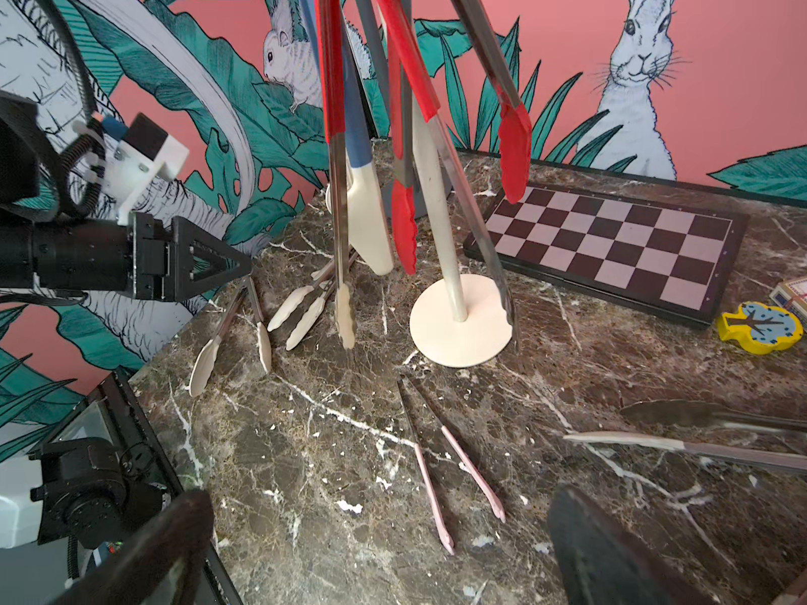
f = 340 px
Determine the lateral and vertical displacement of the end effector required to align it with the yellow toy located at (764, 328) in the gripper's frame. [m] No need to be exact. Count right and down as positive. [0.38, 0.07]
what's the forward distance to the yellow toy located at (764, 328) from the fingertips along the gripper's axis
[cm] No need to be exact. 23
